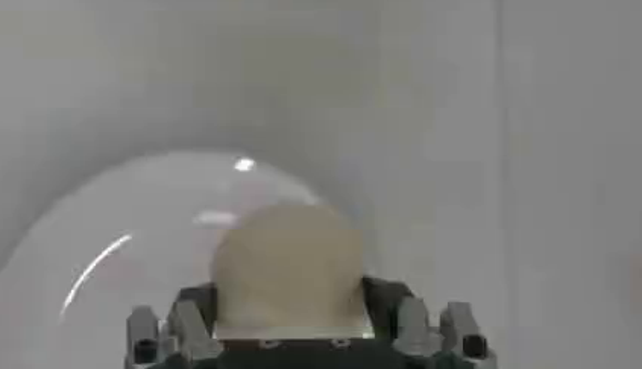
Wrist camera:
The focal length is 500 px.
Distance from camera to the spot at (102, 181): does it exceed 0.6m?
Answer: No
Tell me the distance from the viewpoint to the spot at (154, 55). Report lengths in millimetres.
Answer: The depth is 404mm.
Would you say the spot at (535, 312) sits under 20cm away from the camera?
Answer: No
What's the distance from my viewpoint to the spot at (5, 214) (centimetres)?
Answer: Roughly 34.9cm from the viewpoint.
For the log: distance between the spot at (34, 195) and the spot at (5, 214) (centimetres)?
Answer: I'd say 2.4cm.
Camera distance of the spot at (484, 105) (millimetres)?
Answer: Approximately 531mm.
